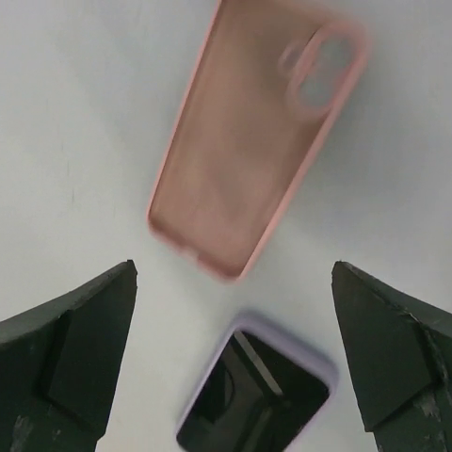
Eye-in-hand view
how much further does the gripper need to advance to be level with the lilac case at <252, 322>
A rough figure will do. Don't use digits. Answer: two centimetres
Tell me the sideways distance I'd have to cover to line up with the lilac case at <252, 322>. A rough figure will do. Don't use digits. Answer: right: one centimetre
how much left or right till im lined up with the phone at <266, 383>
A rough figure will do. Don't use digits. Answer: right: two centimetres
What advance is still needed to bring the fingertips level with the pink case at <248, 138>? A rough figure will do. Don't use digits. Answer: eight centimetres
